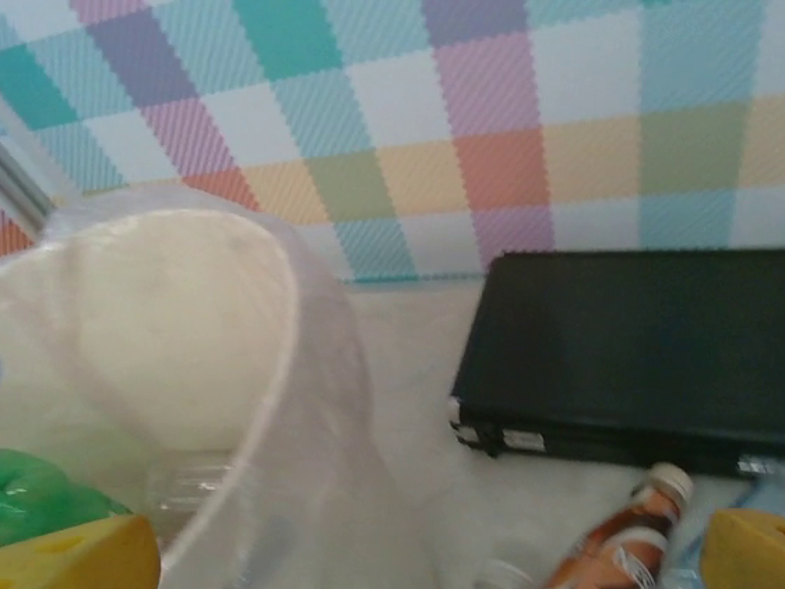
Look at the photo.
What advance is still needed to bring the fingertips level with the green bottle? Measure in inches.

About 5.5 inches

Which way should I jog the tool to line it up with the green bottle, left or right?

Left

